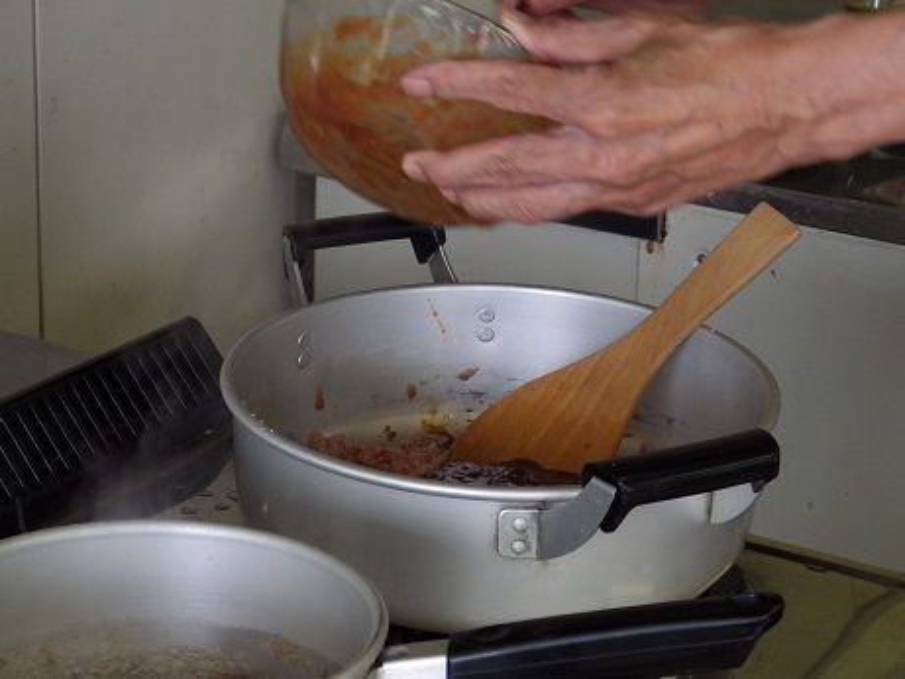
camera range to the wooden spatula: 4.8 ft
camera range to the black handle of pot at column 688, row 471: 4.0 ft
